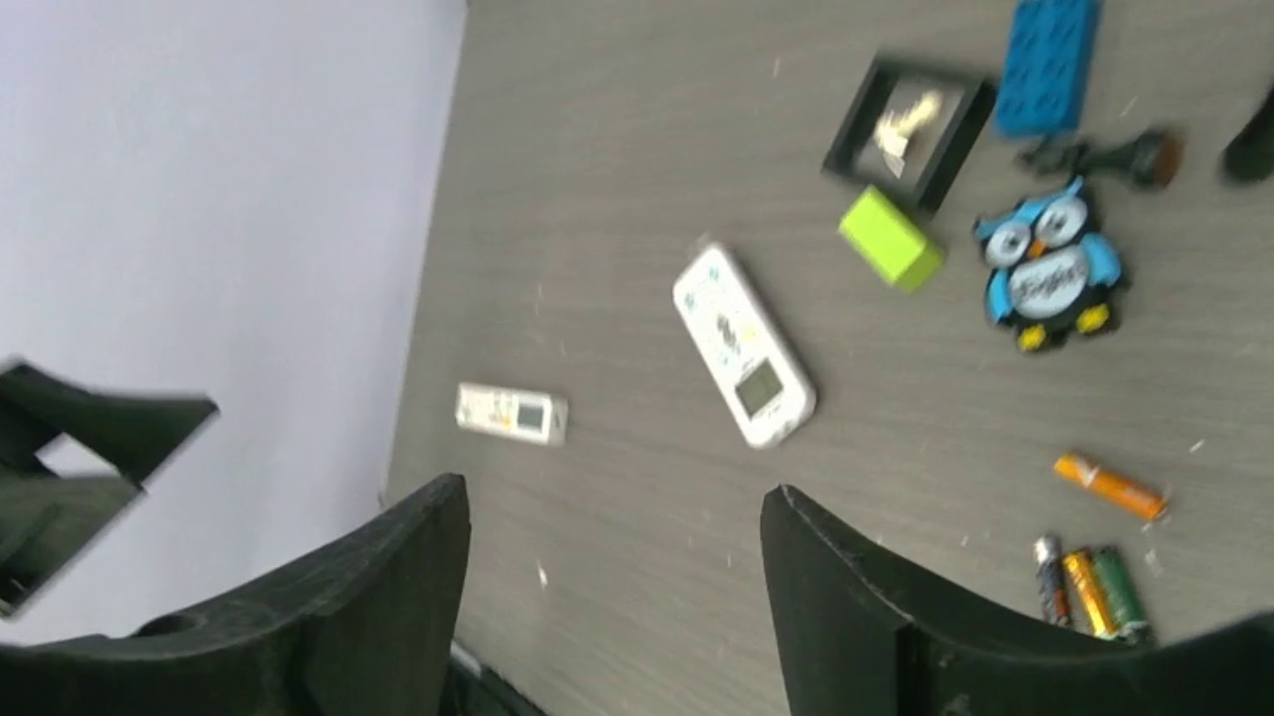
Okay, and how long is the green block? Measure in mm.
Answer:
~55 mm.
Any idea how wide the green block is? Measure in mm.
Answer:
~27 mm.
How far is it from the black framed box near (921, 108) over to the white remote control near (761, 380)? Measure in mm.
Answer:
~168 mm.
